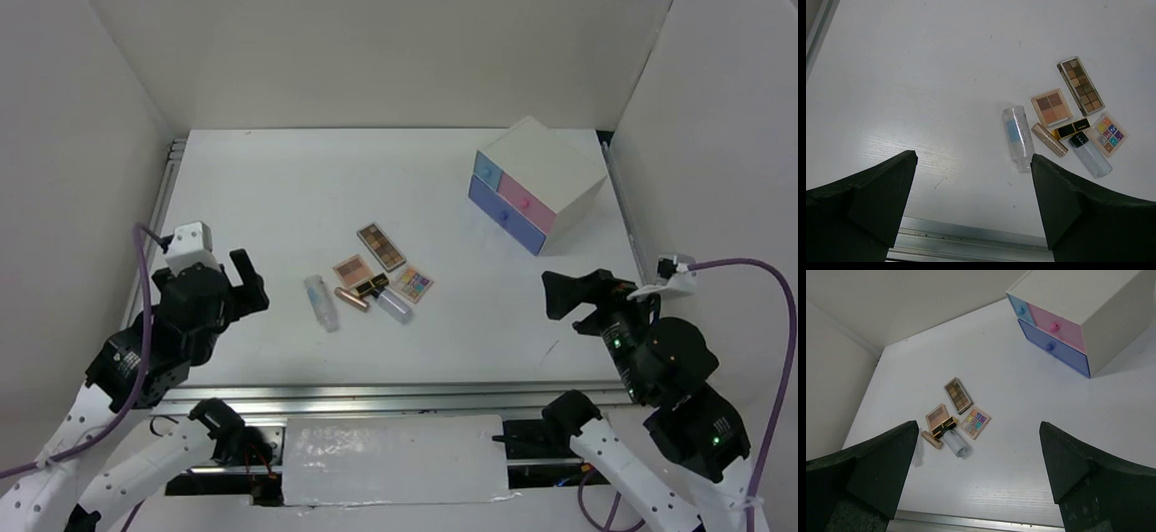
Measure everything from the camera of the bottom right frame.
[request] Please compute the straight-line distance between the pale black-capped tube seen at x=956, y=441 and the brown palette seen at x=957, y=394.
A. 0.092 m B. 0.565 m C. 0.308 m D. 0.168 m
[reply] D
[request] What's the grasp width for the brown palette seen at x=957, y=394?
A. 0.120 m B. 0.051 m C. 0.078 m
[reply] B
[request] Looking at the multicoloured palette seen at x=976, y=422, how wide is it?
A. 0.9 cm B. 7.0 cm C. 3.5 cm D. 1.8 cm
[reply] B
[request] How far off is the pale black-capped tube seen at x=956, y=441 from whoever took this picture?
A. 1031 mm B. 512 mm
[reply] B
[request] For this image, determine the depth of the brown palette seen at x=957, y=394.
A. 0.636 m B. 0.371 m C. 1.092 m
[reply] A
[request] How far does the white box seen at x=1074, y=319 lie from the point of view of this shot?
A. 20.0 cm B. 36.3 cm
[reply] B
